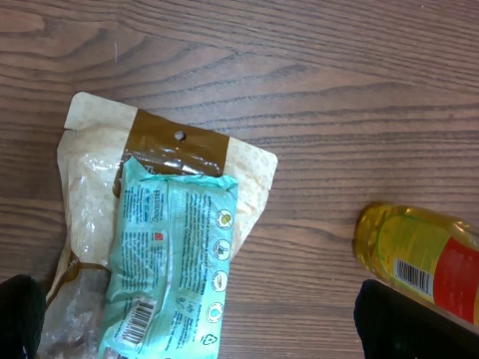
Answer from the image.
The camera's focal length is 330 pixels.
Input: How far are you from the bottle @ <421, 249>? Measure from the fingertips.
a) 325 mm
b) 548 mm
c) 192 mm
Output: c
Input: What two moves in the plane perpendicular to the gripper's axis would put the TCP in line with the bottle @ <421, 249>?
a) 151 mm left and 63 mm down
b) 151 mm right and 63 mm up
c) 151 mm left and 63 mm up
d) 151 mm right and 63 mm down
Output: d
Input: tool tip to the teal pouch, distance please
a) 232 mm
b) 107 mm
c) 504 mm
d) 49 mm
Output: b
